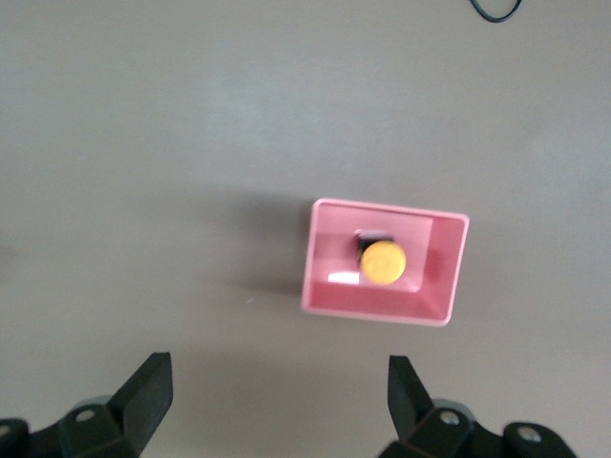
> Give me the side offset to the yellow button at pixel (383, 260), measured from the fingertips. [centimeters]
right: 8.0 centimeters
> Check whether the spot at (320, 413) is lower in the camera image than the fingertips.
yes
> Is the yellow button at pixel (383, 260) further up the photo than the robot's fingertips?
yes
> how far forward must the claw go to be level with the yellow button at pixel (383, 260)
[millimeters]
171 millimeters
